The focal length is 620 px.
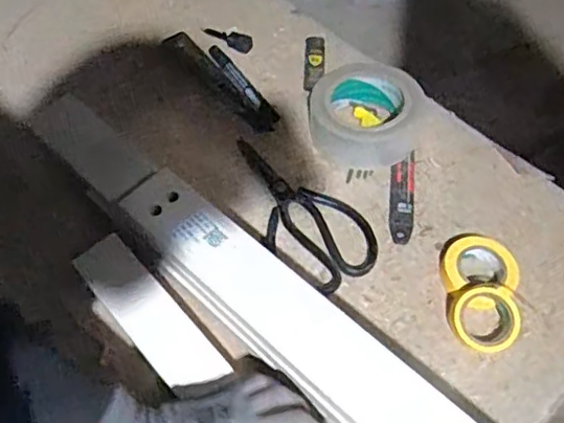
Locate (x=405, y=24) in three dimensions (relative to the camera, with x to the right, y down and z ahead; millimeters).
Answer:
(394, -601, 2023)

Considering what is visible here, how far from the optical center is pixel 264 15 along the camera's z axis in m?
0.77

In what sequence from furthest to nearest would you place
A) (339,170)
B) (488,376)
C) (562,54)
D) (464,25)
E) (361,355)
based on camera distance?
(562,54) > (464,25) > (339,170) > (488,376) > (361,355)

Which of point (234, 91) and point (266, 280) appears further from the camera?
point (234, 91)

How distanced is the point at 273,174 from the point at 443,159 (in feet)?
0.59

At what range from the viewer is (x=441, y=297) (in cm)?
58.6

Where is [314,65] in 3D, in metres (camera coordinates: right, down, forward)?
(0.037, -0.169, 0.719)

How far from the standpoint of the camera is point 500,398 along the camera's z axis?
543 millimetres

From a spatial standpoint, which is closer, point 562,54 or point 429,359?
point 429,359

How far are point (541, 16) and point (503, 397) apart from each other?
1.97 meters

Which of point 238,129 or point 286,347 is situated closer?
point 286,347

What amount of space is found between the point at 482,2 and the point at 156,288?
172.4 centimetres

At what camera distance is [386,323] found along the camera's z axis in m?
0.57

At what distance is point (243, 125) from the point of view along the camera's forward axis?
2.210ft

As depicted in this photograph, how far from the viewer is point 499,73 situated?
193.1cm

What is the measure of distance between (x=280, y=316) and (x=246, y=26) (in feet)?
1.29

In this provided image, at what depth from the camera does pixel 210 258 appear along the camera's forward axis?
531 mm

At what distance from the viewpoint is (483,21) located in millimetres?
1958

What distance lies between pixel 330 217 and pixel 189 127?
183 millimetres

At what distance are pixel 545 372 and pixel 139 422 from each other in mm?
345

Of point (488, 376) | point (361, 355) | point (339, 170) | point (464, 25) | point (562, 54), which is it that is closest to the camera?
point (361, 355)

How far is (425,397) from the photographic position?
478 mm

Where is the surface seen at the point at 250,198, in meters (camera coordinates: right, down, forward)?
(-0.033, -0.014, 0.635)
